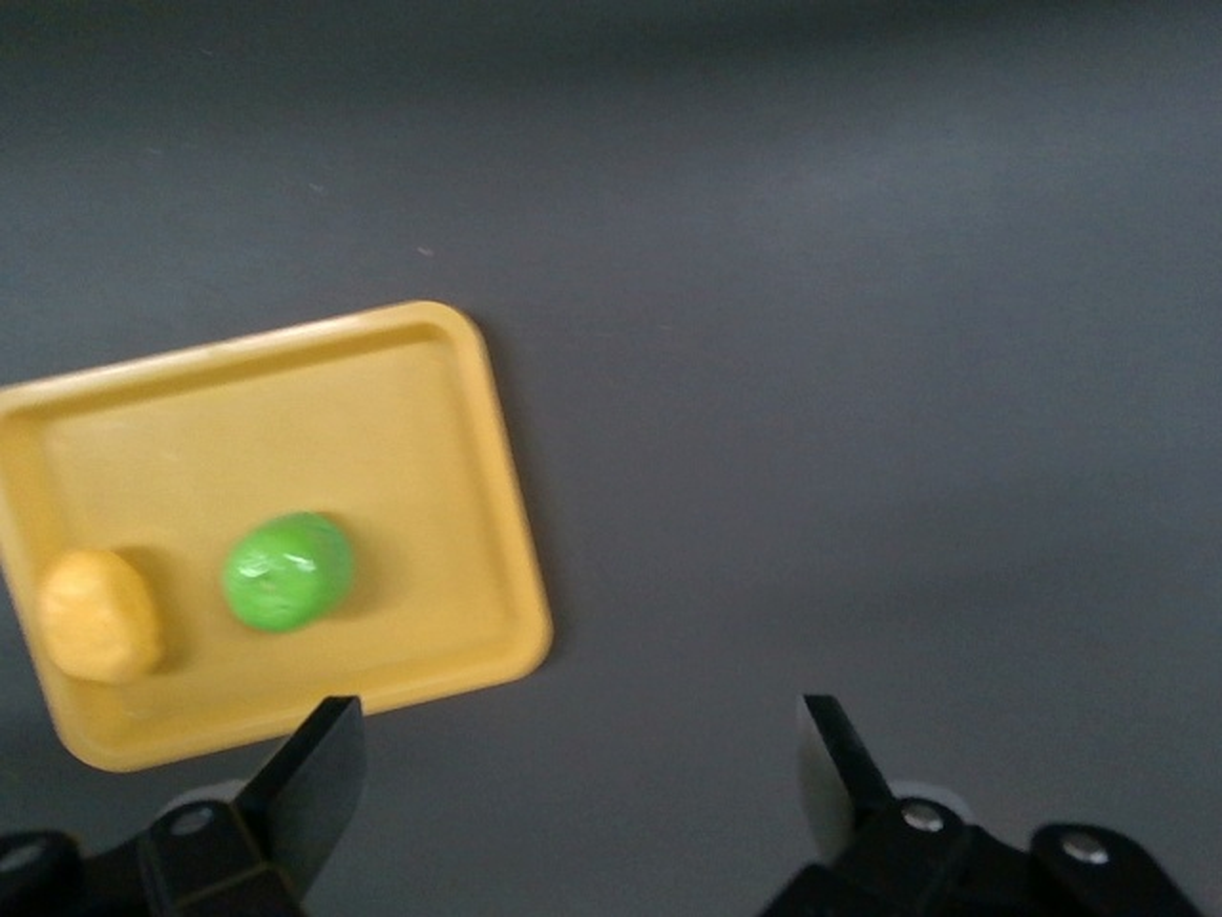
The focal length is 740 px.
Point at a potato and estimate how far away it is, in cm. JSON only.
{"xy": [100, 618], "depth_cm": 47.1}
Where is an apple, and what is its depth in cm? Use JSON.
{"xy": [287, 570], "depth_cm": 46.7}
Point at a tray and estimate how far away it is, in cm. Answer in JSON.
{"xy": [382, 413], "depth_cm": 51.7}
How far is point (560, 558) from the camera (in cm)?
53.6
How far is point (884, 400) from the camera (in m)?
0.543
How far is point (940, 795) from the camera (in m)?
0.551
